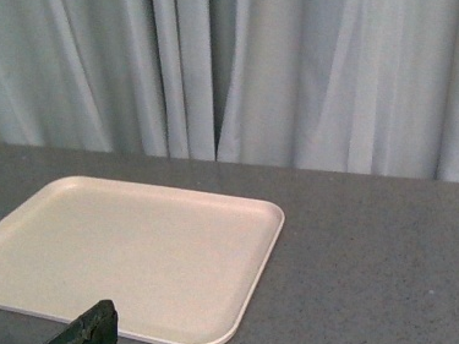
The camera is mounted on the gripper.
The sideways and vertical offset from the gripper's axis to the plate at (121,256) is 18 cm to the left and 23 cm down.
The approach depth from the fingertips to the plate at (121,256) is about 34 cm.
